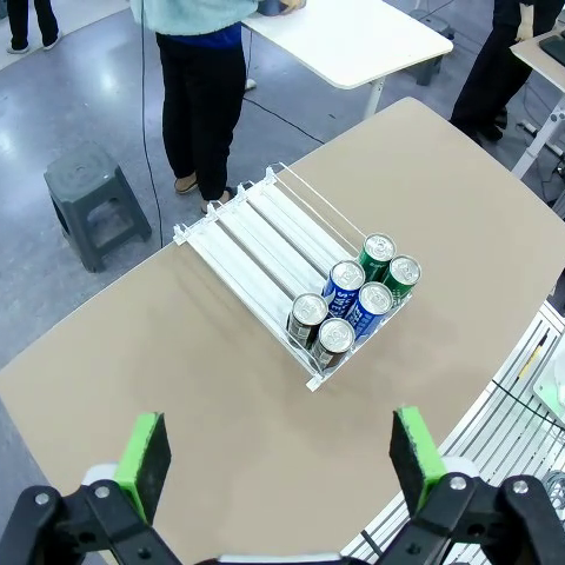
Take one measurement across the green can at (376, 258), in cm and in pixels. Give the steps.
Actual size: about 4.7 cm
Edges: (360, 252), (389, 263)
Size in the image = sqrt((389 - 360)^2 + (263 - 252)^2) = 31 px
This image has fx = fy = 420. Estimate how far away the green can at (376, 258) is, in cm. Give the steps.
Depth = focal length * actual size / size in the image = 420 * 4.7 / 31 = 63.7 cm
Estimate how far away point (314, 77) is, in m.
2.43
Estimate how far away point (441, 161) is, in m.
0.94
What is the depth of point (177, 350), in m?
0.68
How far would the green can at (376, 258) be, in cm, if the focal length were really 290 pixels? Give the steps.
Depth = focal length * actual size / size in the image = 290 * 4.7 / 31 = 44.0 cm
